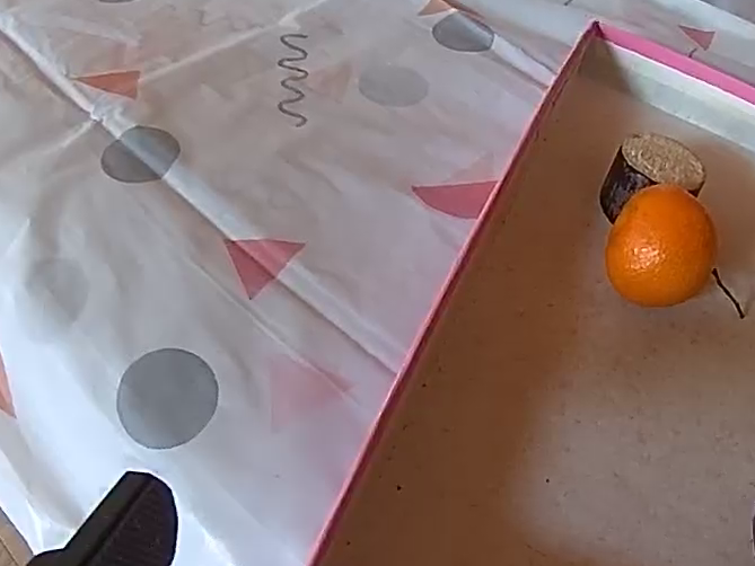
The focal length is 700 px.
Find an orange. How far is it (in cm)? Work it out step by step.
Position in the image: (660, 244)
Edge pixels: (635, 302), (689, 194)
Size in pixels = √((689 - 635)² + (302 - 194)²) = 121 px
Physical size ≈ 4.0 cm
Distance from the camera = focal length × physical size / size in pixels = 700 × 4.0 / 121 = 23.1 cm
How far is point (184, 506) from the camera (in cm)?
16.9
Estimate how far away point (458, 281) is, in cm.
19.7
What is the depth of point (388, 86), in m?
0.296
